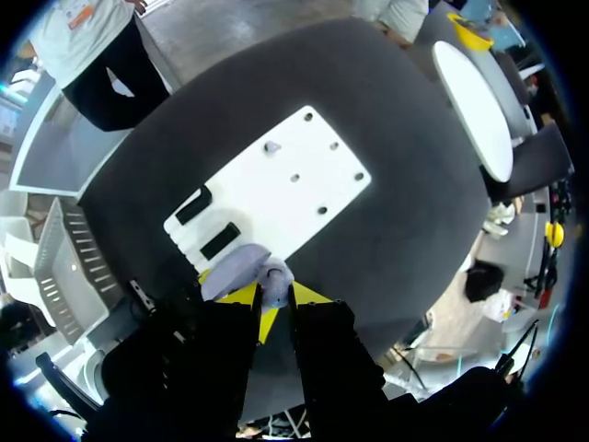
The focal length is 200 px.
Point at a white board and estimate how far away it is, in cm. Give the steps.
Pixel: (272, 193)
Edges: (233, 160), (302, 244)
Size in pixels = √((302 − 233)² + (244 − 160)²) = 109 px
Real size ≈ 15.7 cm
Distance = focal length × real size ÷ size in pixels = 200 × 15.7 ÷ 109 = 28.8 cm
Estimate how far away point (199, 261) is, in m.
0.26
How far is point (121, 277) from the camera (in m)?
0.25
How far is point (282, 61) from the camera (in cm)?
27.7
